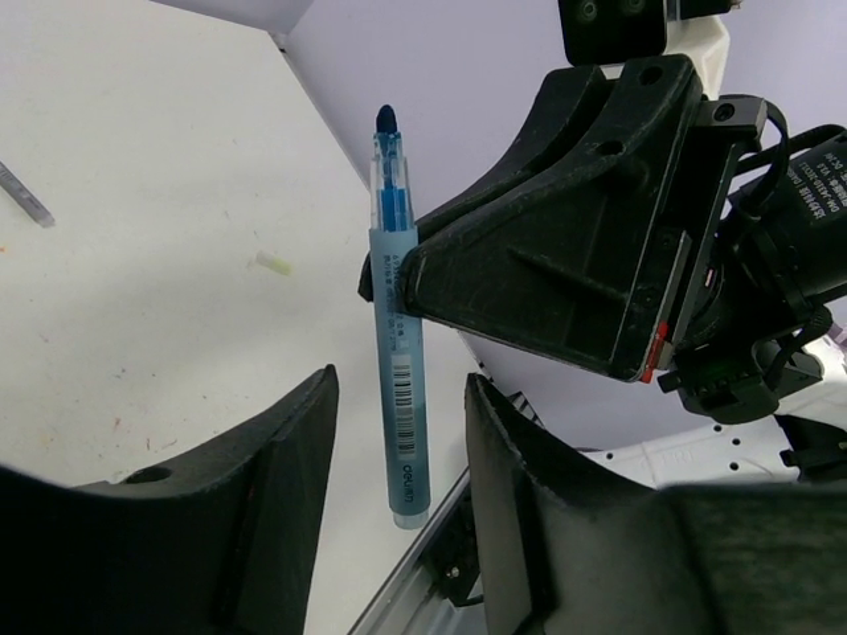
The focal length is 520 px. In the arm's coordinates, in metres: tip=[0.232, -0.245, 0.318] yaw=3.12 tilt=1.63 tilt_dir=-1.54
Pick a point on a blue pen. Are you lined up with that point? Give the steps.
Blue pen: at (399, 332)
Going straight down, the gripper lands at: (401, 382)
Gap right in the image ≈ -0.022 m
Gap up in the image ≈ -0.009 m (measured parallel to the ground, though from here the point appears above the landing spot)
Image right, in the arm's axes = (cos(yaw), sin(yaw)) = (cos(3.12), sin(3.12)) = (-1.000, 0.022)
Image up, in the arm's axes = (-sin(yaw), cos(yaw)) = (-0.022, -1.000)
Move = gap right · image right + gap up · image up = -0.022 · (-1.000, 0.022) + (-0.009) · (-0.022, -1.000) = (0.022, 0.009) m
Target = tip + move = (0.232, -0.245) + (0.022, 0.009) = (0.254, -0.236) m
Length of the move = √(0.022² + 0.009²) = 0.024 m
Lined up (within 0.02 m)? 0.024 ≥ 0.02, so no
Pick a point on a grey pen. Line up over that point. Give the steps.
Grey pen: at (24, 195)
Going straight down, the gripper lands at: (401, 382)
Gap right in the image ≈ -0.143 m
Gap up in the image ≈ 0.253 m
Image right, in the arm's axes = (cos(yaw), sin(yaw)) = (cos(3.12), sin(3.12)) = (-1.000, 0.022)
Image up, in the arm's axes = (-sin(yaw), cos(yaw)) = (-0.022, -1.000)
Move = gap right · image right + gap up · image up = -0.143 · (-1.000, 0.022) + 0.253 · (-0.022, -1.000) = (0.137, -0.256) m
Target = tip + move = (0.232, -0.245) + (0.137, -0.256) = (0.369, -0.501) m
Length of the move = √(0.137² + (-0.256)²) = 0.290 m
Lined up before moving (within 0.02 m)? 0.290 ≥ 0.02, so no
